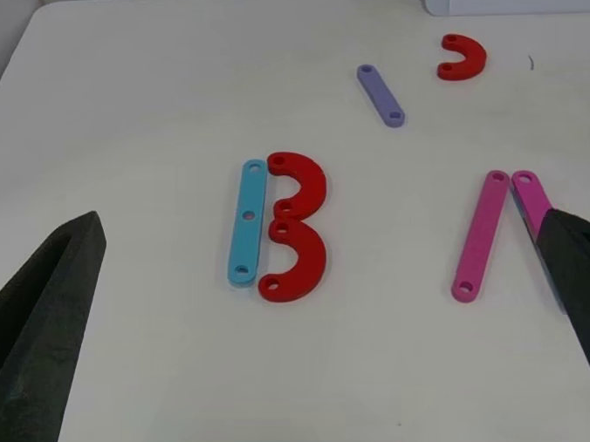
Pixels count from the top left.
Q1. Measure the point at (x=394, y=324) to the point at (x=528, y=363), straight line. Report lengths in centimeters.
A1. 8.6cm

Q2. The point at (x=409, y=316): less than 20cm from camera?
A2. nope

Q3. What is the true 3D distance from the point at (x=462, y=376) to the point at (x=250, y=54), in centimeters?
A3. 37.1cm

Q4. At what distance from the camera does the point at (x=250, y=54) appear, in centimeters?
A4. 56.4cm

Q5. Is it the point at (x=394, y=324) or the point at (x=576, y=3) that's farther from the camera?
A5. the point at (x=576, y=3)

